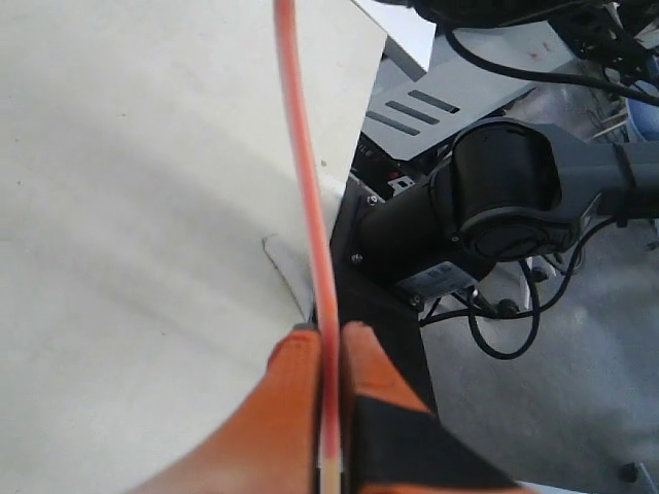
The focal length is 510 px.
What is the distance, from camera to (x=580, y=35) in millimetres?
1177

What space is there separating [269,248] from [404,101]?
0.996 m

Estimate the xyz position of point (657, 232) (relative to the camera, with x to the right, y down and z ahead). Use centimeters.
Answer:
(193.1, 4.8, 300.4)

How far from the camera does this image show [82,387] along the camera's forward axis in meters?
0.257

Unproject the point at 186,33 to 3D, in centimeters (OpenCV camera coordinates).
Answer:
(-11.7, -15.7, 42.1)

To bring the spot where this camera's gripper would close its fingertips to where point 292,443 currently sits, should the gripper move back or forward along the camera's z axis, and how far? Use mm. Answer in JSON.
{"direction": "back", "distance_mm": 50}

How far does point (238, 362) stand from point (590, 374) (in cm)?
188.2

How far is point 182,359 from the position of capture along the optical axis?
0.969 ft

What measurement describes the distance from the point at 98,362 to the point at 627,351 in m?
2.337

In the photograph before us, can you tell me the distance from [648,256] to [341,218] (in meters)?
2.964

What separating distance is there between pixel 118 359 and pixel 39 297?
0.051m

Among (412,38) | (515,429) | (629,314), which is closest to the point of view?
(412,38)

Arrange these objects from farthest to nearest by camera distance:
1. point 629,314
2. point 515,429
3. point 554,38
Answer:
point 629,314 → point 515,429 → point 554,38

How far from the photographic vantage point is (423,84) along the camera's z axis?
124.6 centimetres

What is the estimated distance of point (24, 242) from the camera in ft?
0.888

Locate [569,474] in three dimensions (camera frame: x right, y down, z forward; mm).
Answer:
(712, 740, 1507)

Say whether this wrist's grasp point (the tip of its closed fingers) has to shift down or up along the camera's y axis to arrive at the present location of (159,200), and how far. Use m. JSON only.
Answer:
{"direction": "up", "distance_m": 0.047}

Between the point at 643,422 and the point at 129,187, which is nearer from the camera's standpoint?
the point at 129,187

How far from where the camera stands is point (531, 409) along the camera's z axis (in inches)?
60.24

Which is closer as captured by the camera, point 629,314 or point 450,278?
point 450,278

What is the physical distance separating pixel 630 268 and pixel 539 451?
149.5 centimetres

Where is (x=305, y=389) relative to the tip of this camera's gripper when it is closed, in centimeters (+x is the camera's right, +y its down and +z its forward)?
(-0.5, -0.4, -3.4)

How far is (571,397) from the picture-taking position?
169.6 cm

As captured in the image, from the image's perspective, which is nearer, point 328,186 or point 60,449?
point 60,449

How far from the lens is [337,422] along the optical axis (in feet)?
0.329

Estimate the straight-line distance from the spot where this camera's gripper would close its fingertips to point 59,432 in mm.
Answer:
191

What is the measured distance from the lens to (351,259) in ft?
1.274
